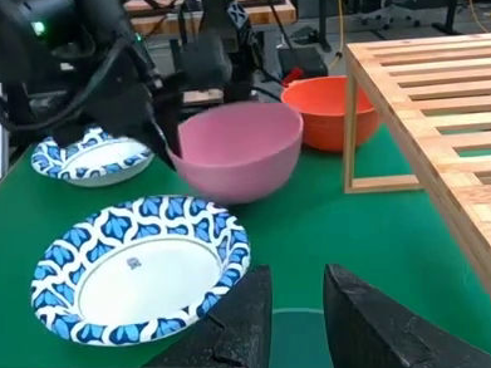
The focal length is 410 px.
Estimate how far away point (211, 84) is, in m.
0.368
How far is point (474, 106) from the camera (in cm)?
25.7
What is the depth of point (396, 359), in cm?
6.4
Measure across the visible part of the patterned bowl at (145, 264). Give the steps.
True size: about 17.9 cm
Opposite edges: (31, 300), (247, 242)
Size in pixels = sqrt((247 - 31)^2 + (300 - 242)^2) = 224 px
